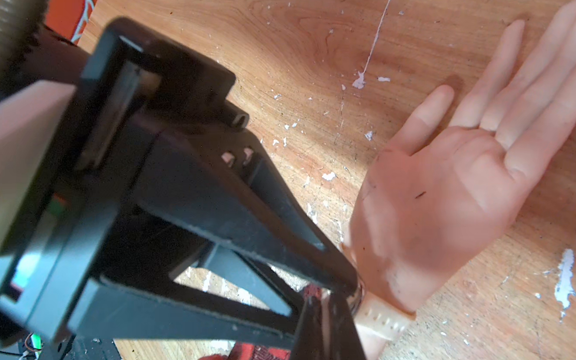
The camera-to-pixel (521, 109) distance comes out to 15.2 centimetres.
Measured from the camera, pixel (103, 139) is 10.1 centimetres away.
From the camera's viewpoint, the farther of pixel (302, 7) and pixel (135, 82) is pixel (302, 7).
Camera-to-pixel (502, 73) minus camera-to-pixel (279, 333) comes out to 4.3 centimetres.
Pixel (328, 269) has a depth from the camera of 11.1 centimetres.
